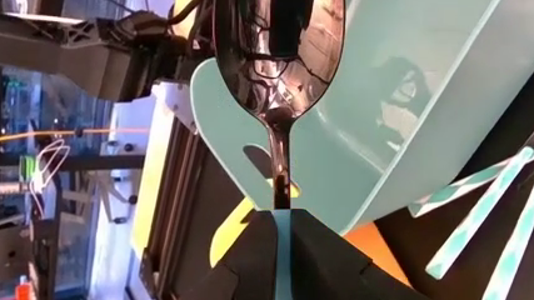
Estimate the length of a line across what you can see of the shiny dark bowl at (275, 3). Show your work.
Physical size ≈ 3.4 cm
Opposite edges: (214, 27), (344, 27)
Size in pixels = 344 - 214 = 130 px
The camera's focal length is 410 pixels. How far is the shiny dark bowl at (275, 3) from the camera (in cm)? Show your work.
Depth = focal length · physical size / size in pixels = 410 · 3.4 / 130 = 10.7 cm
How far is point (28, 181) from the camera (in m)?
2.086
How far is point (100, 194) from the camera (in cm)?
318.3
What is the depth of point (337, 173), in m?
0.301
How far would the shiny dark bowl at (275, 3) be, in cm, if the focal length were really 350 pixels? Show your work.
Depth = focal length · physical size / size in pixels = 350 · 3.4 / 130 = 9.2 cm
